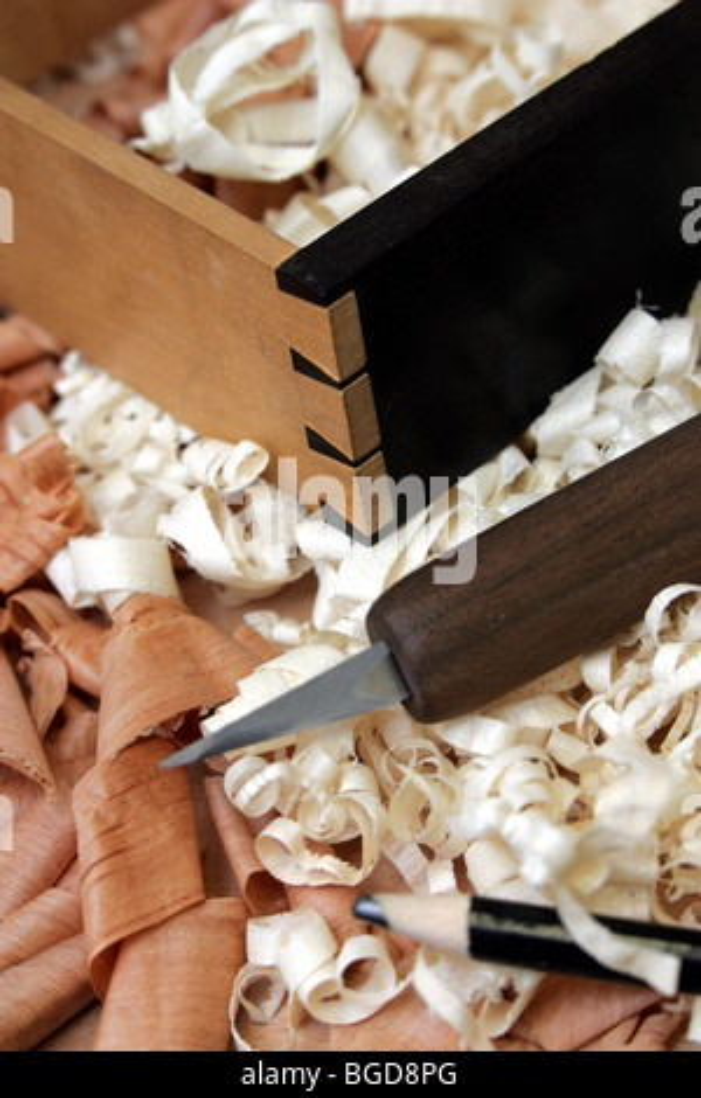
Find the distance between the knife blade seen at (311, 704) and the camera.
~0.225 m
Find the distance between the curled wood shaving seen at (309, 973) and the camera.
~0.223 m
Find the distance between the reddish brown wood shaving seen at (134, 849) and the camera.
~0.232 m
